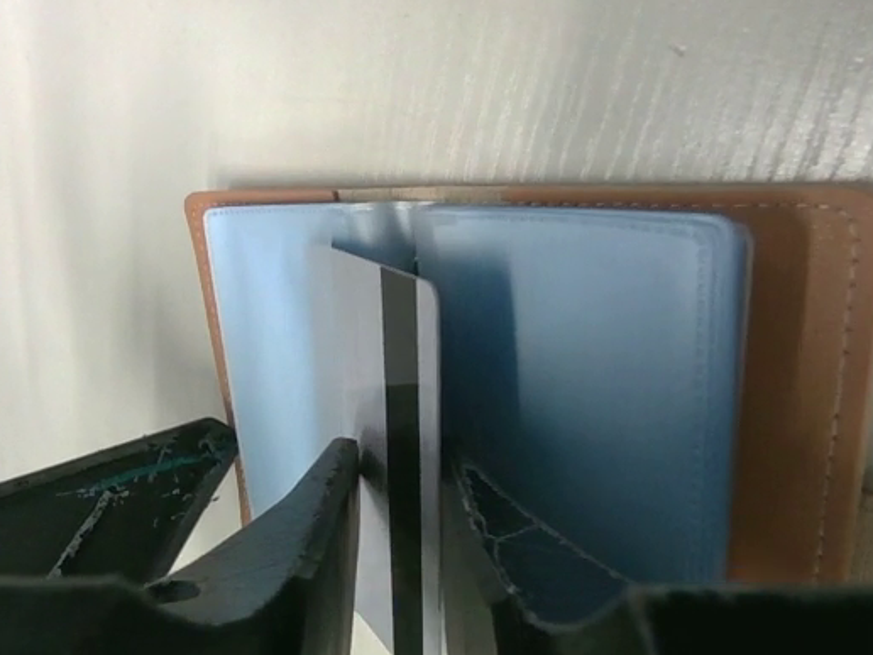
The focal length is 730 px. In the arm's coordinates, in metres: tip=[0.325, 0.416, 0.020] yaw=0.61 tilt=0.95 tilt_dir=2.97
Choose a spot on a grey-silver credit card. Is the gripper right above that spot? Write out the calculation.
Grey-silver credit card: pixel (374, 305)
Spot straight below the gripper: (434, 435)
Offset right in the picture ≈ 0.004 m
Offset up in the picture ≈ 0.032 m
Picture right, in the arm's axes = (cos(yaw), sin(yaw)) = (cos(0.61), sin(0.61)) = (0.820, 0.573)
Picture up, in the arm's axes = (-sin(yaw), cos(yaw)) = (-0.573, 0.820)
Move = offset right · picture right + offset up · picture up = 0.004 · (0.820, 0.573) + 0.032 · (-0.573, 0.820) = (-0.015, 0.029) m
New position = tip + move = (0.325, 0.416) + (-0.015, 0.029) = (0.310, 0.445) m
Length of the move = √((-0.015)² + 0.029²) = 0.033 m
Lined up (within 0.02 m)? 0.033 ≥ 0.02, so no
